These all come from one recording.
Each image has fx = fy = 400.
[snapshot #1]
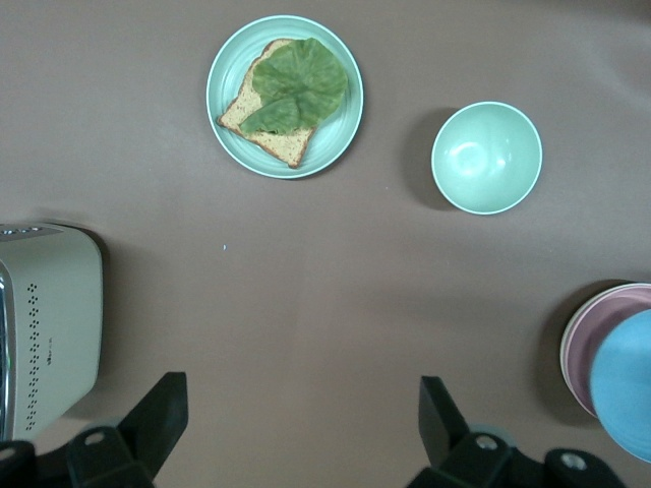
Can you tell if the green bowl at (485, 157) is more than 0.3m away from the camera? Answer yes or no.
yes

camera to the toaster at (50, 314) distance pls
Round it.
0.44m

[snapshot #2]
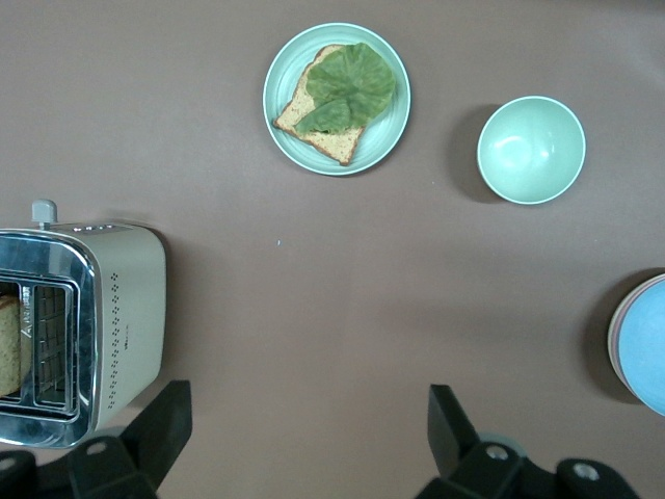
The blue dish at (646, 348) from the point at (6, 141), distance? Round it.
0.96m

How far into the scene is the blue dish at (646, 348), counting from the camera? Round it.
0.55m

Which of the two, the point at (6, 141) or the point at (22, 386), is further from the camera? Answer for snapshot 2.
the point at (6, 141)

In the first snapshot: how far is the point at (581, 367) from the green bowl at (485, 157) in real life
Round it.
0.31m

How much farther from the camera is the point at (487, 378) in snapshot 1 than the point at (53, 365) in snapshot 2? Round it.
0.10m

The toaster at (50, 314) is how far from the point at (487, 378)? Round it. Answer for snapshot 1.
0.57m

